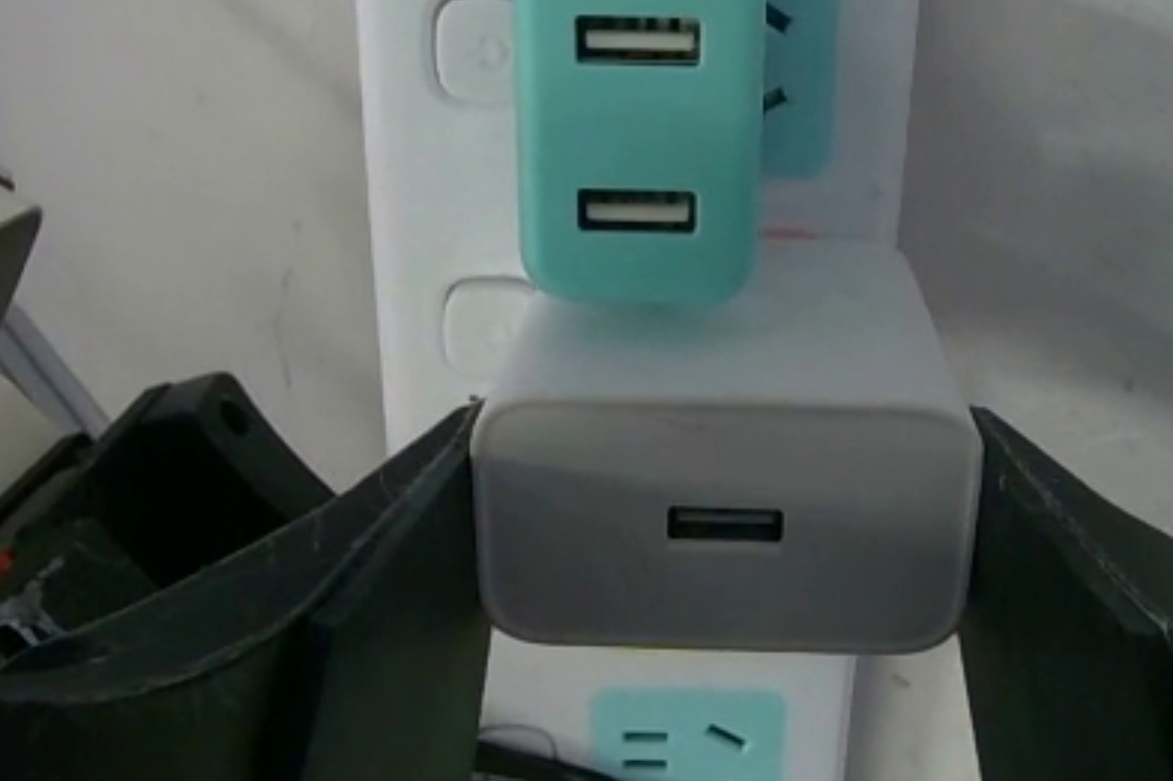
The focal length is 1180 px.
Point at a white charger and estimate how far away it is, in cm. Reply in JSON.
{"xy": [746, 471], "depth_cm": 11.8}
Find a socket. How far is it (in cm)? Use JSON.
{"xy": [698, 746], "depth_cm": 20.3}
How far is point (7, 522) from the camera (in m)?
0.191
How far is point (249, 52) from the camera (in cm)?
33.2
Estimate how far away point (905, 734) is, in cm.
22.5
